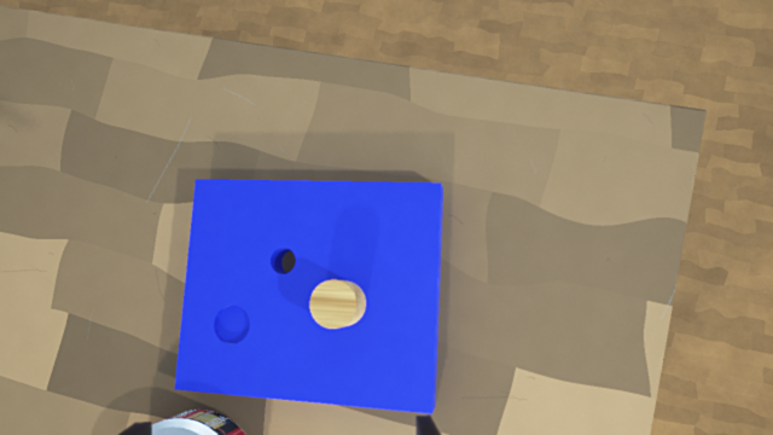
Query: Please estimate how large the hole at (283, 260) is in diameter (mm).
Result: 18 mm
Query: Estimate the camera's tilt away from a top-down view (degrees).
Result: 13°
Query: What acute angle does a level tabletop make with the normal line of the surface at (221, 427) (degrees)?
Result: 0°
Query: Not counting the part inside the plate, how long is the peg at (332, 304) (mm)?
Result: 26 mm
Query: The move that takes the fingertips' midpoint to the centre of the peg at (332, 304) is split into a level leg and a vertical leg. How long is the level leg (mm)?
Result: 47 mm
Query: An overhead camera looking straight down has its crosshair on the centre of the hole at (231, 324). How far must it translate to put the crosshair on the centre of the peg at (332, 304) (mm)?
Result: 77 mm
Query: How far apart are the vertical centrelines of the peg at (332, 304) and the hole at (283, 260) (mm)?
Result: 50 mm
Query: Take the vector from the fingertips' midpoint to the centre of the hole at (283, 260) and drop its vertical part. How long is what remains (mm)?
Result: 96 mm
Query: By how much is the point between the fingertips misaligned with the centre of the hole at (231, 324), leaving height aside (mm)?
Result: 116 mm
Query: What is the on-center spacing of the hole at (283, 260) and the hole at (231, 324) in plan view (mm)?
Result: 54 mm
